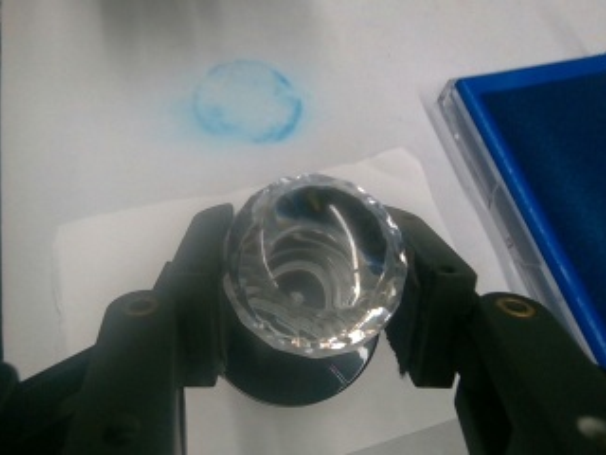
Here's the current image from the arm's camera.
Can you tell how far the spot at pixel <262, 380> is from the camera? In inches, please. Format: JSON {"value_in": 3.9}
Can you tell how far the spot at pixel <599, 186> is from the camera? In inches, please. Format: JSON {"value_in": 6.7}
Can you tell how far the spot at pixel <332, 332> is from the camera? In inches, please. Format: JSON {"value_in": 3.1}
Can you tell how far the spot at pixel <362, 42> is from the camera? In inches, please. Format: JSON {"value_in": 8.1}
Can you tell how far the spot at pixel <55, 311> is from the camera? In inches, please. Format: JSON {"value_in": 5.5}
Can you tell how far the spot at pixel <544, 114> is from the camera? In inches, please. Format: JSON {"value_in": 7.2}
